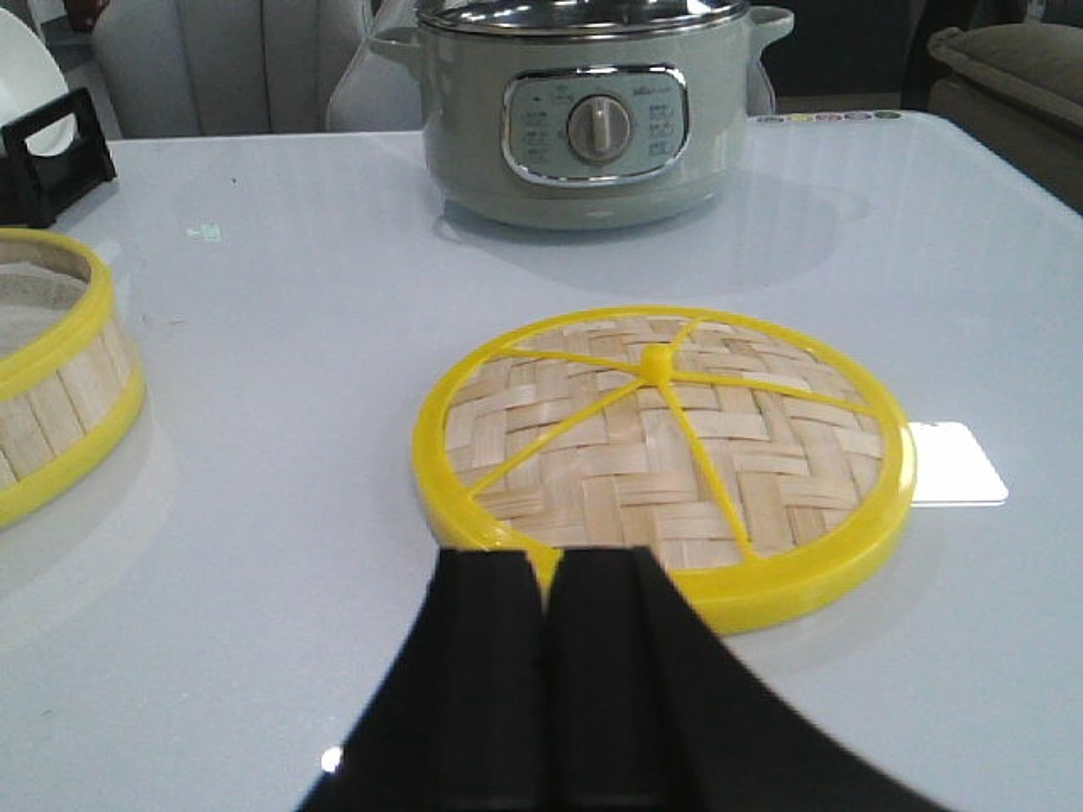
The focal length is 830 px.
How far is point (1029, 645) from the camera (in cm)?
29.7
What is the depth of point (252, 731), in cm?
28.0
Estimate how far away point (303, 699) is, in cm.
29.0
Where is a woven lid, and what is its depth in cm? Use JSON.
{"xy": [716, 440], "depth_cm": 34.4}
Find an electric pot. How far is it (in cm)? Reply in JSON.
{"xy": [581, 114], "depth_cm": 53.4}
